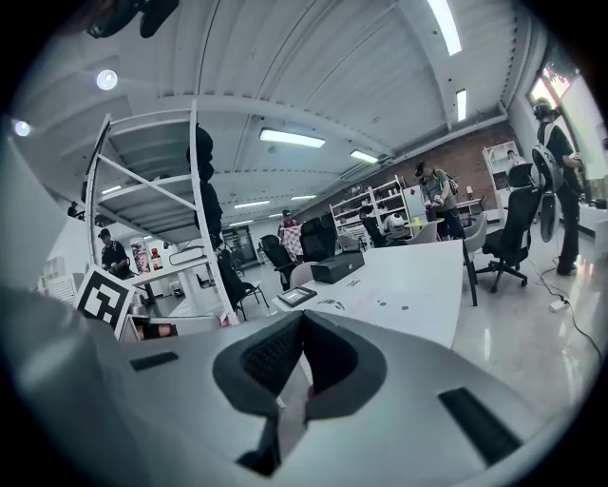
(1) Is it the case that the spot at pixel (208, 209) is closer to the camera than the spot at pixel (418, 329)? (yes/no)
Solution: no
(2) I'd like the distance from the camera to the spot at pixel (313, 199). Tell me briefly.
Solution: Roughly 17.3 ft.
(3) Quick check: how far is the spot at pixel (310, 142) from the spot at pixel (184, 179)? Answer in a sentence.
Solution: It comes to 7.3 ft.
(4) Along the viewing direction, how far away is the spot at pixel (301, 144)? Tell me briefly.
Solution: About 7.0 ft.
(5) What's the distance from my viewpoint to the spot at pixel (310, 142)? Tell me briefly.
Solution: 7.0 ft.
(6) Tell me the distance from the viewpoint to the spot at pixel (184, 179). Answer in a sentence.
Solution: I'd say 1.8 ft.
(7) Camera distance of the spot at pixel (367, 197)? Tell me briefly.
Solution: 14.1 ft.
